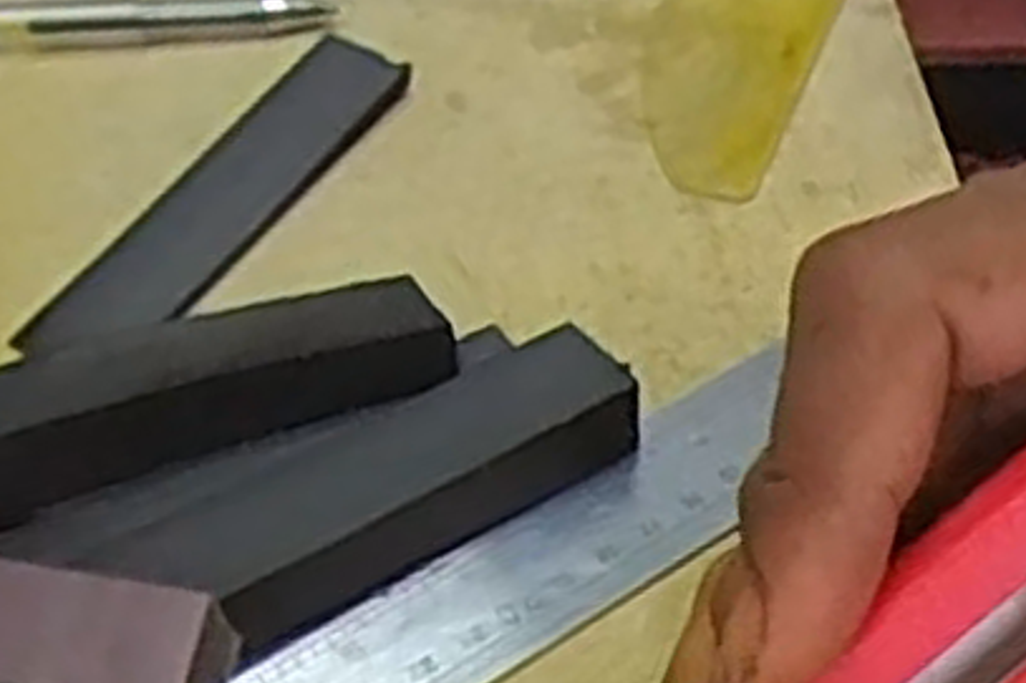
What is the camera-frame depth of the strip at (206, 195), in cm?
34.2
